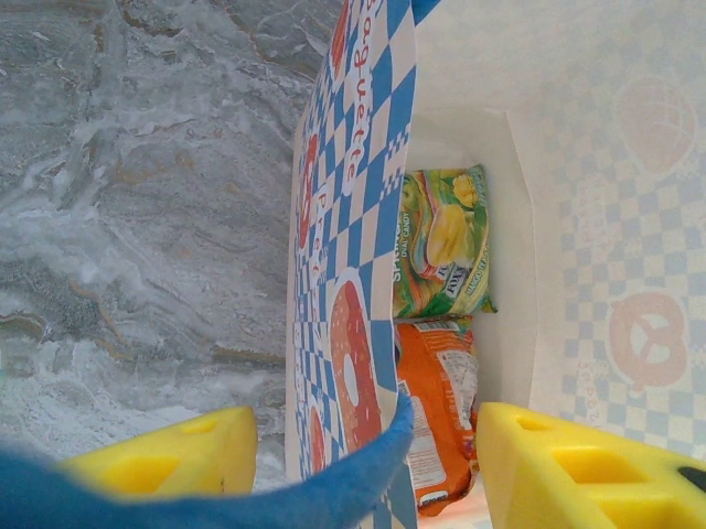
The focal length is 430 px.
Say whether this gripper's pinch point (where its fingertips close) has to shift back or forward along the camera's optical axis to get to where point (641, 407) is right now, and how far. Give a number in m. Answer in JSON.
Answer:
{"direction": "forward", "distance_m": 0.141}

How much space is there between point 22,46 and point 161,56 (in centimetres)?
9.5

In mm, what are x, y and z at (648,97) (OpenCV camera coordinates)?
(159, -92, 235)

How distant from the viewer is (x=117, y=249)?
31.7cm

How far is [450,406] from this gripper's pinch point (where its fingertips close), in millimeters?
230

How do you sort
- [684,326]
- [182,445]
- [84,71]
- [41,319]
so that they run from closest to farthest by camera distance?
[182,445], [684,326], [41,319], [84,71]

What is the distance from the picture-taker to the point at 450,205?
34.2 centimetres

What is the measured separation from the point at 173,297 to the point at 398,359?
0.173 meters

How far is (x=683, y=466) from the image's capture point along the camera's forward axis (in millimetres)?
62

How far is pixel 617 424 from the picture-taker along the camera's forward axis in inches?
9.57

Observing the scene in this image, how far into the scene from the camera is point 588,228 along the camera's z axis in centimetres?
29.2

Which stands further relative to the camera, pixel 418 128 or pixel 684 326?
pixel 418 128

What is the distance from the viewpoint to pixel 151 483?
0.234 ft

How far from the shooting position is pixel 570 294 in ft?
0.979

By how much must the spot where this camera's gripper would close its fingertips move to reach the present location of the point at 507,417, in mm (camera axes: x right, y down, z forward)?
(26, -7, -13)

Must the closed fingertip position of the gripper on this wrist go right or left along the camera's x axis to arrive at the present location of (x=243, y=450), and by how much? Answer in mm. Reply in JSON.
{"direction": "left", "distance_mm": 24}

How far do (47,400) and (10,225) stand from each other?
0.126m

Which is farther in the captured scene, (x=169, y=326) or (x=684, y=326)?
(x=169, y=326)

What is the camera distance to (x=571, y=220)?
304 millimetres

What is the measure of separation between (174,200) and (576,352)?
30.8 cm

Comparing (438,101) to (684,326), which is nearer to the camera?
(684,326)

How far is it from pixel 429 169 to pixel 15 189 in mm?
315

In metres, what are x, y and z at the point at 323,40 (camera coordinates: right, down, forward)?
(-0.031, -0.198, 0.379)

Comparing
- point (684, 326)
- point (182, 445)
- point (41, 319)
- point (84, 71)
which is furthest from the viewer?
point (84, 71)

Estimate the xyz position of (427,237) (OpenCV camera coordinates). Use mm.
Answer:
(54, -22, 339)

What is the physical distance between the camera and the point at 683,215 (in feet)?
0.777

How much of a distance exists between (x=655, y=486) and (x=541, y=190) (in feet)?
0.969
